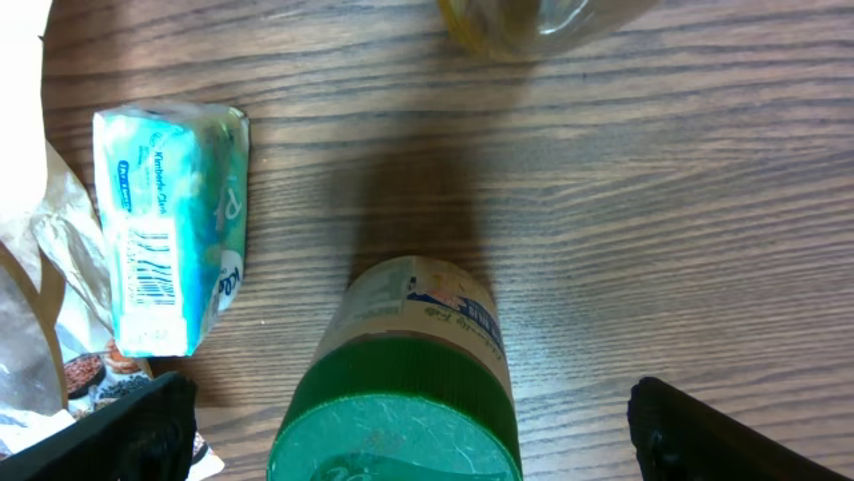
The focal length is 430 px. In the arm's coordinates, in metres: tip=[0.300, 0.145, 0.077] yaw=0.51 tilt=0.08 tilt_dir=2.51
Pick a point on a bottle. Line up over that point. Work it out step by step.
Bottle: pixel (505, 28)
Where the gripper would land: (422, 386)
Offset right in the picture: about 0.024 m
Offset up in the picture: about 0.082 m
Picture right, in the arm's axes = (cos(yaw), sin(yaw)) = (cos(0.51), sin(0.51)) = (0.873, 0.488)
Picture up, in the arm's axes = (-sin(yaw), cos(yaw)) = (-0.488, 0.873)
Move = offset right * picture right + offset up * picture up = 0.024 * (0.873, 0.488) + 0.082 * (-0.488, 0.873) = (-0.019, 0.083) m
New position = tip + move = (0.300, 0.145) + (-0.019, 0.083) = (0.281, 0.228) m
Distance to move = sqrt((-0.019)^2 + 0.083^2) = 0.085 m
Already lined up (within 0.02 m)? 0.085 >= 0.02, so no
